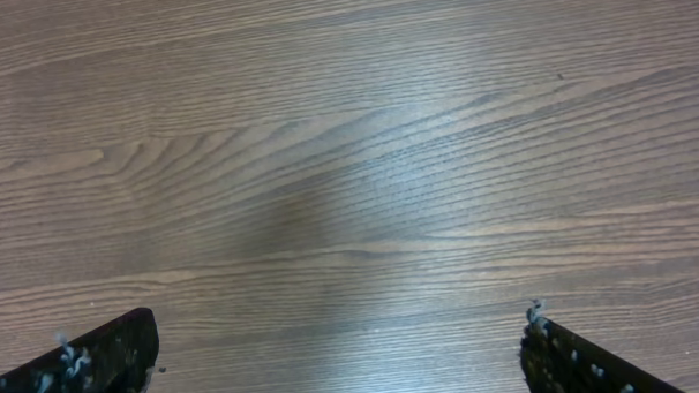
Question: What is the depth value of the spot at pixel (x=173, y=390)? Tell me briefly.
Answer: Depth: 35.7 centimeters.

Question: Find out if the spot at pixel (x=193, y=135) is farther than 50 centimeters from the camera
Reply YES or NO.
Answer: NO

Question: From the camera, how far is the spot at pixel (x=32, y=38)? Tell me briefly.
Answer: The depth is 34.9 centimeters.

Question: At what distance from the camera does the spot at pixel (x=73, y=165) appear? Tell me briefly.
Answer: Estimated at 35.2 centimeters.

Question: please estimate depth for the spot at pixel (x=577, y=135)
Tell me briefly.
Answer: Its depth is about 34.2 centimeters.

